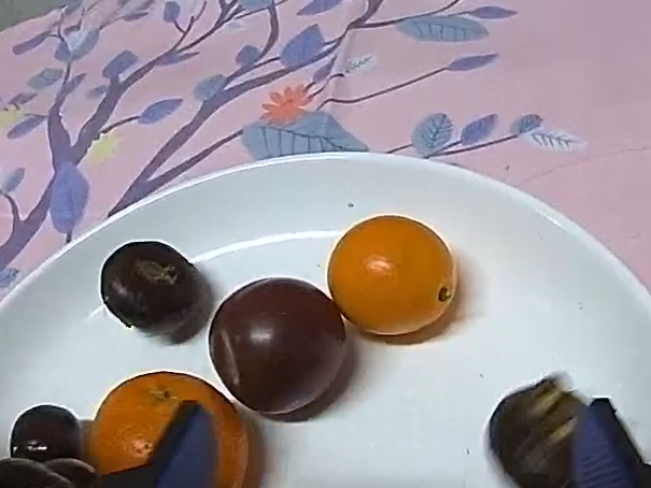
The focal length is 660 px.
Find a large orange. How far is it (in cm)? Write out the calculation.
Location: (391, 269)
Opposite edges: (327, 275), (455, 275)
Size in the image = 455 - 327 = 128 px
Real size ~ 3.8 cm
Depth = focal length * real size / size in the image = 660 * 3.8 / 128 = 19.6 cm
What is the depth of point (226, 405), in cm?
18.1
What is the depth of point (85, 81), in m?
0.403
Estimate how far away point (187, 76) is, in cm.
36.9
